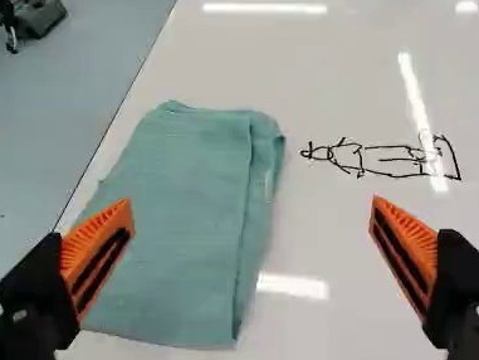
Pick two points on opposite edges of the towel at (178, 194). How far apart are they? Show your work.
Physical span ≈ 23.6 cm
Edges: (153, 342), (194, 107)
Span in the image = √((194 - 153)² + (342 - 107)²) = 239 px
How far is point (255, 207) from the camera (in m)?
0.278
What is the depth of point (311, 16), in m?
0.522
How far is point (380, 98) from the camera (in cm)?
38.2
